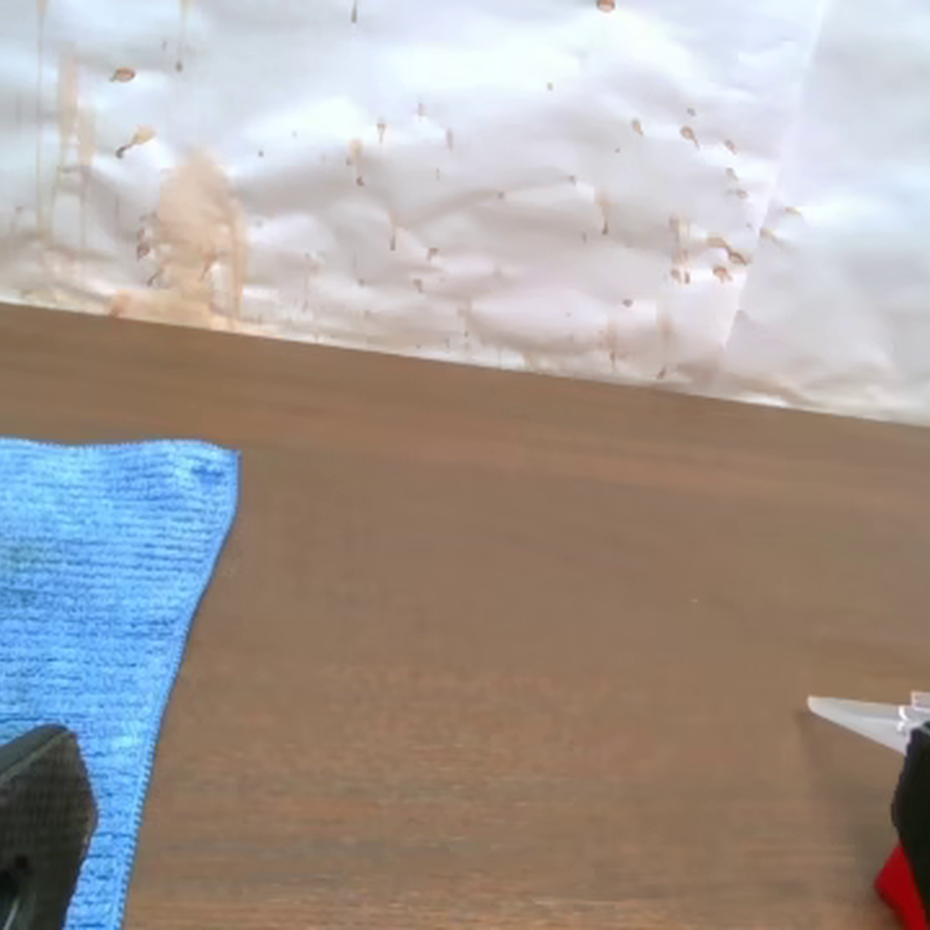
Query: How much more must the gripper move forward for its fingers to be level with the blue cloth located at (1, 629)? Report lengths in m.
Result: 0.18 m
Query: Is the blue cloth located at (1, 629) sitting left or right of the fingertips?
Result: left
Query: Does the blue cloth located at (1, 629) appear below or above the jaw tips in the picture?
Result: above
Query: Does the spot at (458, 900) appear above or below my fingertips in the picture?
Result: below
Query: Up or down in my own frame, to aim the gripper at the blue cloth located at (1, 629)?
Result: down
